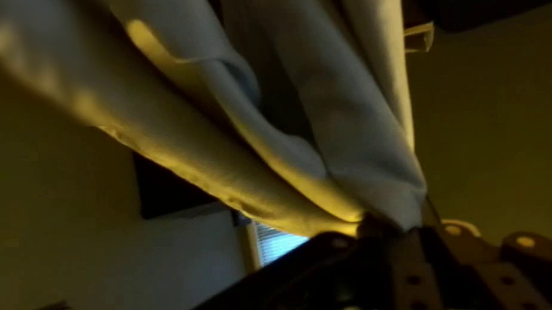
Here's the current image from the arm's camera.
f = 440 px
distance from camera to point (333, 46) ... 135mm
point (389, 163) z distance from camera ... 137mm
distance camera to point (349, 70) ... 136mm
point (324, 39) depth estimate ... 135mm
point (339, 109) distance to camera ... 140mm
point (383, 249) range from camera ... 117mm
